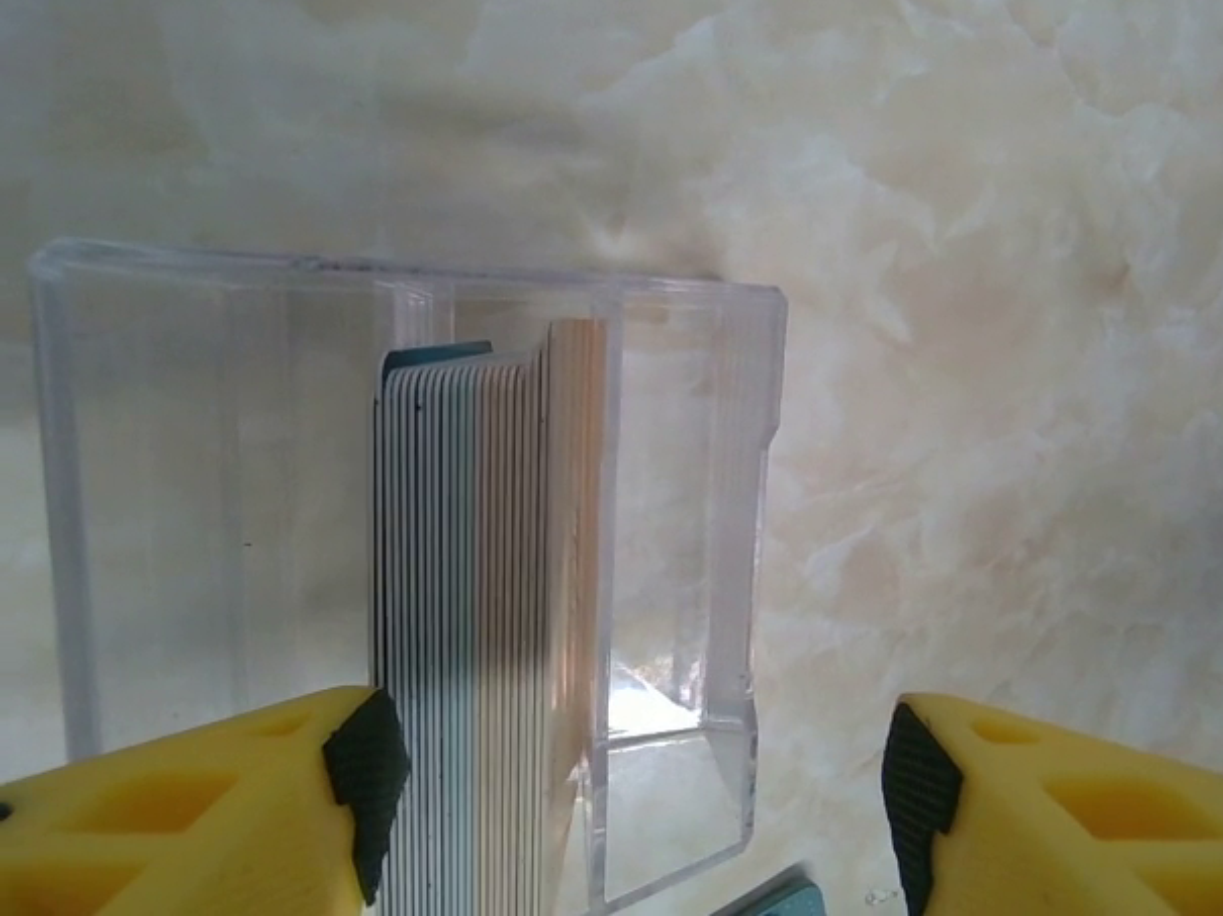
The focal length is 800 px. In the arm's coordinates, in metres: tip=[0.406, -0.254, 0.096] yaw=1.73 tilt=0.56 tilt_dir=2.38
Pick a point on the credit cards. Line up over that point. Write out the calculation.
Credit cards: pixel (486, 633)
Where the gripper would land: (469, 559)
Gap right in the image ≈ -0.016 m (as if seen from straight overhead; perspective puts the point's pixel right of the landing spot)
Gap up in the image ≈ 0.011 m (as if seen from straight overhead; perspective puts the point's pixel below the landing spot)
Image right, in the arm's axes = (cos(yaw), sin(yaw)) = (cos(1.73), sin(1.73)) = (-0.159, 0.987)
Image up, in the arm's axes = (-sin(yaw), cos(yaw)) = (-0.987, -0.159)
Move = gap right × image right + gap up × image up = -0.016 × (-0.159, 0.987) + 0.011 × (-0.987, -0.159) = (-0.008, -0.018) m
Target = tip + move = (0.406, -0.254) + (-0.008, -0.018) = (0.398, -0.272) m
Distance to move = √((-0.008)² + (-0.018)²) = 0.01970 m
Lined up before the move (within 0.02 m)? 0.01970 < 0.02, so yes
